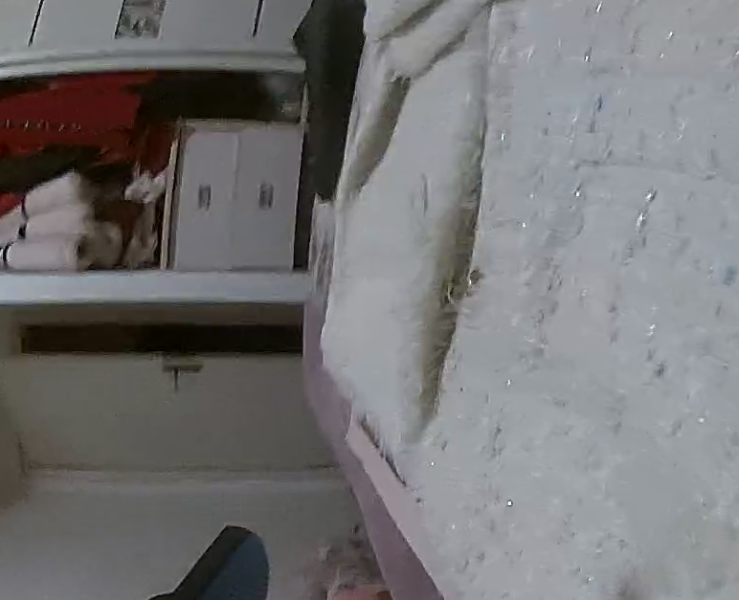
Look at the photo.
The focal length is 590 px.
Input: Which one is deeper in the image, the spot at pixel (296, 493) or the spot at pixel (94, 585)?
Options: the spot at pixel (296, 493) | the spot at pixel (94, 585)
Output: the spot at pixel (296, 493)
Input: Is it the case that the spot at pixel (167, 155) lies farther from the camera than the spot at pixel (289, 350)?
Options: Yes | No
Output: No
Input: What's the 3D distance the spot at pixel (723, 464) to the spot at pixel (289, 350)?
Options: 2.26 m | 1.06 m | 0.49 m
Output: 2.26 m
